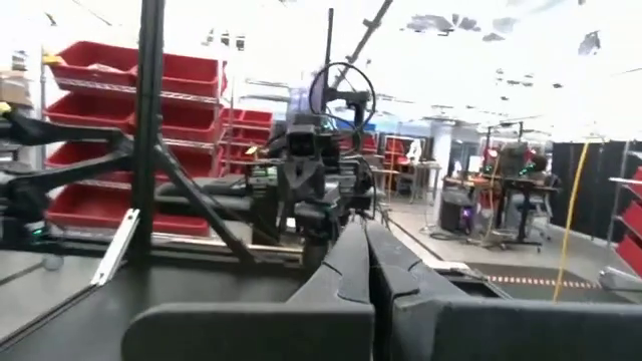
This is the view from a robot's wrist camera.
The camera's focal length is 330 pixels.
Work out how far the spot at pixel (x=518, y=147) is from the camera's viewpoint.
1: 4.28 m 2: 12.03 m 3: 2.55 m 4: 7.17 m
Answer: 1
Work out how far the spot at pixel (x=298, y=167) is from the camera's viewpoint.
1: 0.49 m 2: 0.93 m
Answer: 1
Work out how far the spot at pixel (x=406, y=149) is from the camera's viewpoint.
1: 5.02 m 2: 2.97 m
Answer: 1
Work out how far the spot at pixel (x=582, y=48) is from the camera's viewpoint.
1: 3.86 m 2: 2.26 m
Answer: 1
